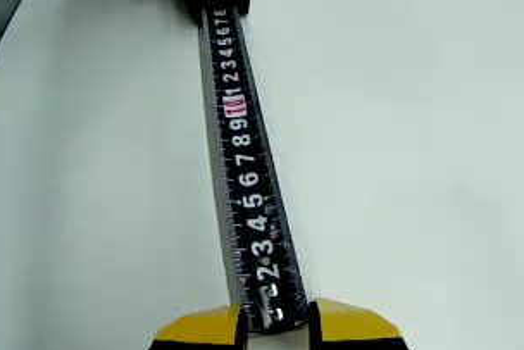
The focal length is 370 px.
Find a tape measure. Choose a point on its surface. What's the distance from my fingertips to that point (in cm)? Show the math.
Where the fingertips would meet: at (276, 300), depth ≈ 12.5 cm
Tape measure: at (266, 283), depth ≈ 12.4 cm
Forward = object depth − fingertip depth = 12.4 − 12.5 = -0.1 cm
Right of the fingertips ≈ -0.4 cm
Down from the fingertips ≈ -0.8 cm
Straight-line distance = √(forward² + right² + down²) = √((-0.1)² + (-0.4)² + (-0.8)²) = 0.9 cm
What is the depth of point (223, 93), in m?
0.178
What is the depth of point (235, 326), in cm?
8.9
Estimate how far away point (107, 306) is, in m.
0.130
